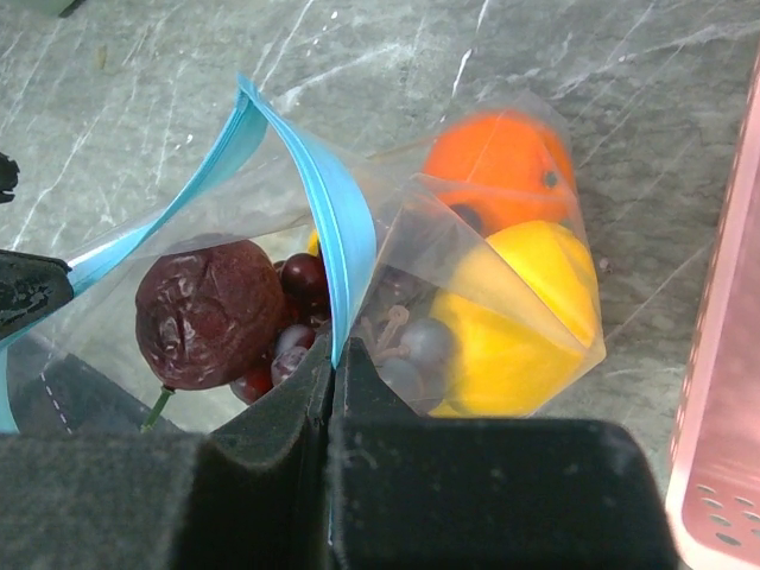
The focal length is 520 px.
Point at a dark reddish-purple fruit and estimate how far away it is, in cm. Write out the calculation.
Location: (298, 335)
Edges: (277, 342), (315, 333)
Span in the image = √((315 - 277)² + (342 - 333)²) = 39 px
Real span ≈ 1.6 cm
Depth = focal length · real span / span in the image = 520 · 1.6 / 39 = 21.3 cm
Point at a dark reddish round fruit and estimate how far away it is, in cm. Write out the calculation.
Location: (210, 291)
Edges: (135, 331), (283, 303)
Span in the image = √((283 - 135)² + (331 - 303)²) = 151 px
Real span ≈ 5.7 cm
Depth = focal length · real span / span in the image = 520 · 5.7 / 151 = 19.6 cm
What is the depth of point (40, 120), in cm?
47.9
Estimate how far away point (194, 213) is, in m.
0.183
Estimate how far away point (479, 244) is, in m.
0.206
